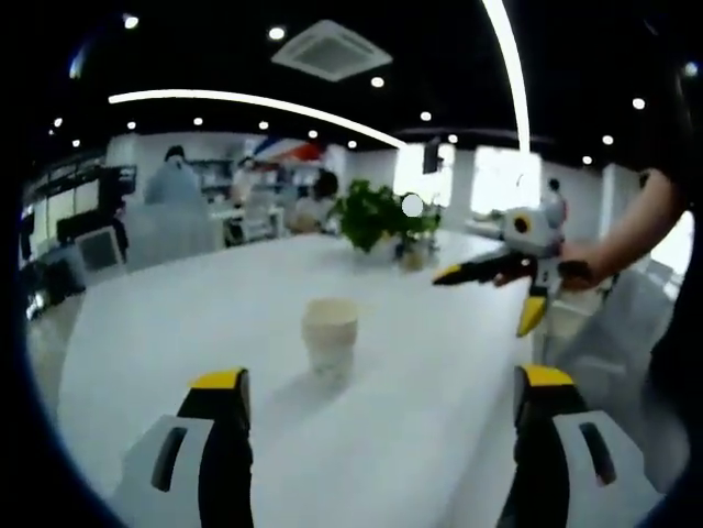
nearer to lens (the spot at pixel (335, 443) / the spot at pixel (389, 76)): the spot at pixel (335, 443)
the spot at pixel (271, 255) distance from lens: 88.3 centimeters
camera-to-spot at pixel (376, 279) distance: 71.6 centimeters
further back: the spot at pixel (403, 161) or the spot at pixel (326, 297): the spot at pixel (403, 161)
